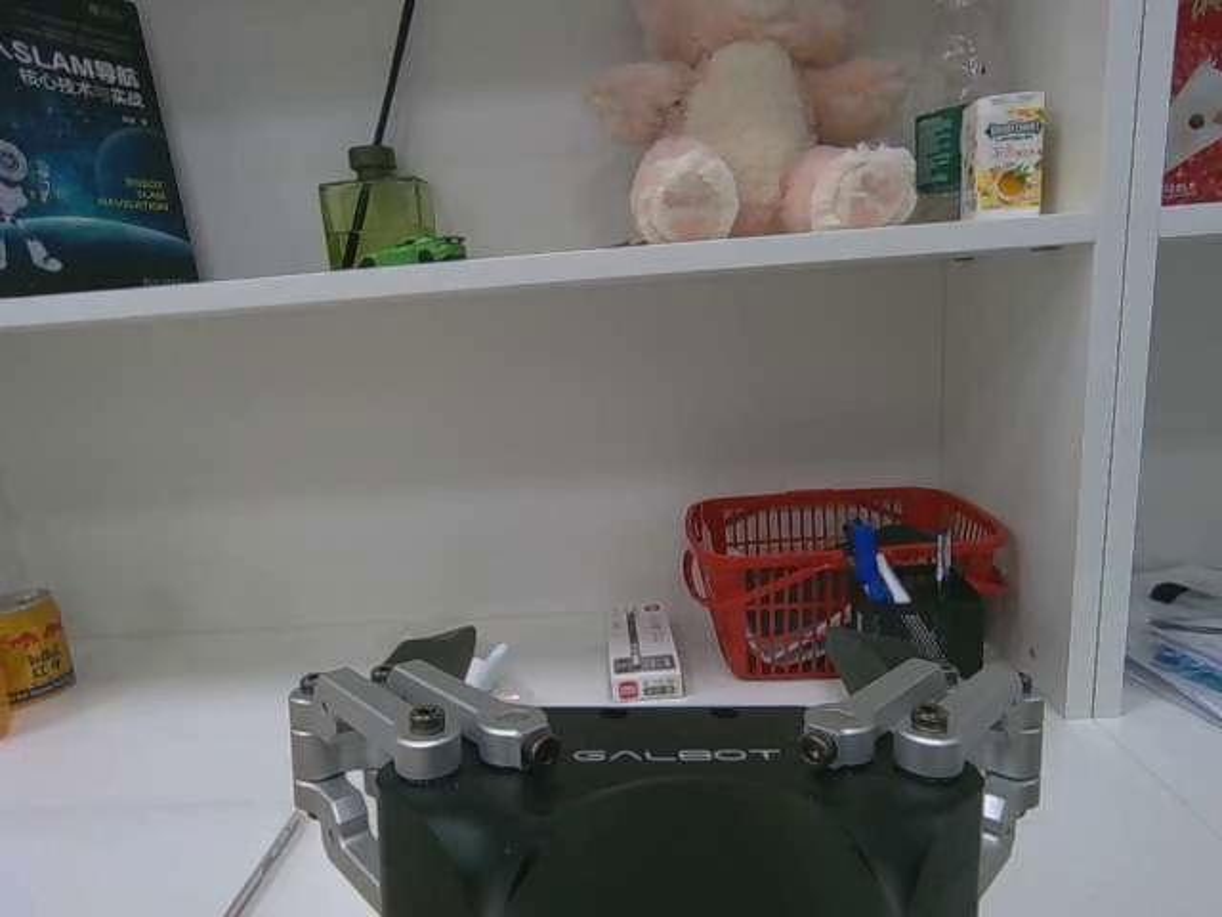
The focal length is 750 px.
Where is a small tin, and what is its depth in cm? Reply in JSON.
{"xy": [35, 654], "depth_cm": 66.4}
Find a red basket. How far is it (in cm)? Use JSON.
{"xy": [766, 564], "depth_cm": 56.3}
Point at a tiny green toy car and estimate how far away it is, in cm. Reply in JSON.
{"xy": [426, 249], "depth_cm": 52.8}
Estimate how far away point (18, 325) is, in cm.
49.6
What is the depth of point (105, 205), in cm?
63.0
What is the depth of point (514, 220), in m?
0.698
